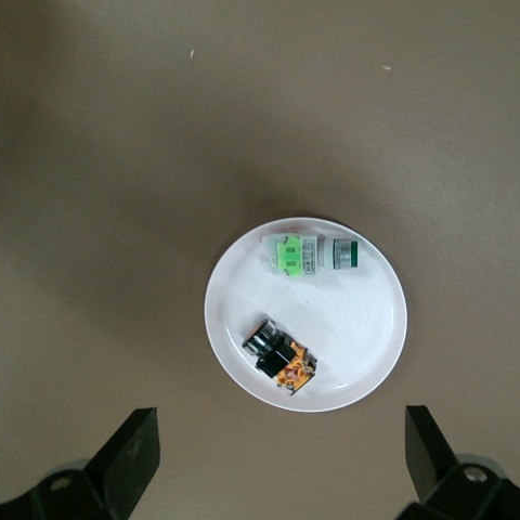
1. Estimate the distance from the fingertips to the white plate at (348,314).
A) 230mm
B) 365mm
A) 230mm
